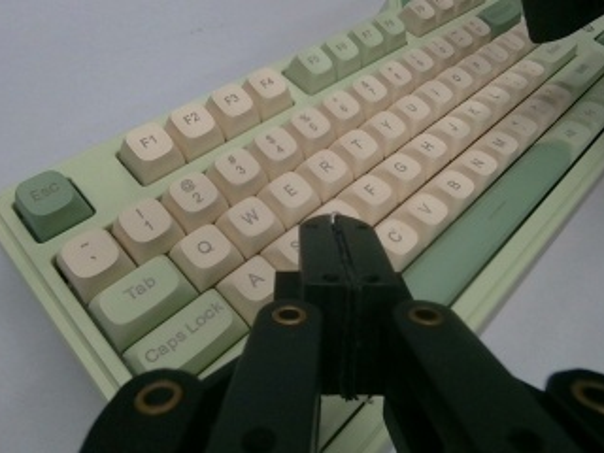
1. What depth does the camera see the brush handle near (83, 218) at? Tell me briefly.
I can't find the brush handle in this picture.
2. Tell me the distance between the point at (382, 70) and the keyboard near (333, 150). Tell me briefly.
Going straight from the point at (382, 70) to the keyboard near (333, 150) covers 56 millimetres.
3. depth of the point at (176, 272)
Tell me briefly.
The point at (176, 272) sits 122 millimetres from the camera.
